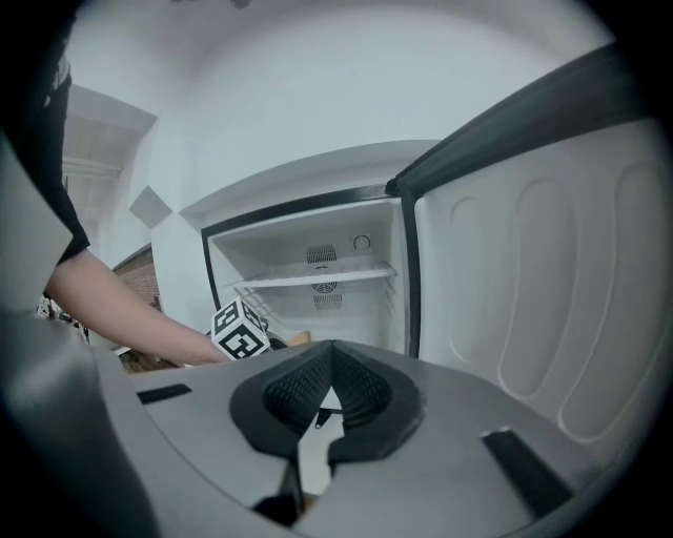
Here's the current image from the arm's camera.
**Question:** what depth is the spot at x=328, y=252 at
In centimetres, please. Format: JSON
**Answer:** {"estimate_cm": 45.9}

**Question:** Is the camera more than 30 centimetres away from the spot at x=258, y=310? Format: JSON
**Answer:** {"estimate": true}

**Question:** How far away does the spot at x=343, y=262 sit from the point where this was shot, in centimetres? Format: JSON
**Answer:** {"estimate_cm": 45.5}

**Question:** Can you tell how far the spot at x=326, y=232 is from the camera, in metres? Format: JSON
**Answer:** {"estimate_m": 0.449}

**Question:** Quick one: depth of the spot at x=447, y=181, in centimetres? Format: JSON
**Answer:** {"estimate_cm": 11.0}

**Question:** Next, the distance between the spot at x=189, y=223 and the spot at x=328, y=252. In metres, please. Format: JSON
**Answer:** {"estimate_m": 0.897}

